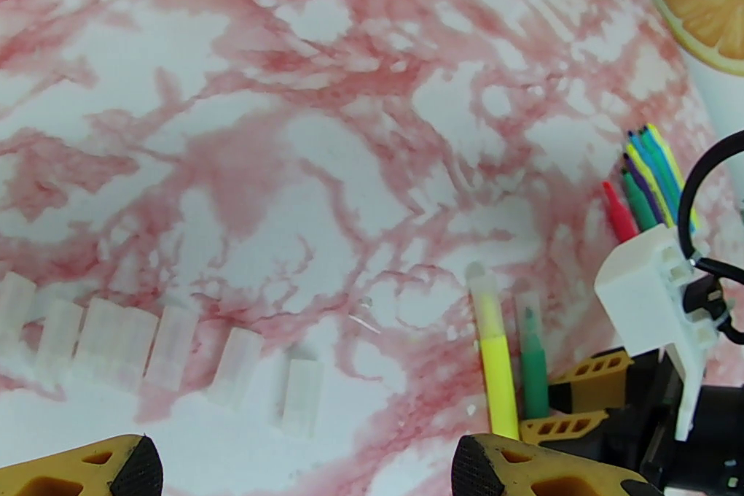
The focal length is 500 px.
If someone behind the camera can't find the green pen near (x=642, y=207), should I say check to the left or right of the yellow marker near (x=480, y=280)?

right

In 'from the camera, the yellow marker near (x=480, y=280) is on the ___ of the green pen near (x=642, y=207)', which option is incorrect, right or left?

right

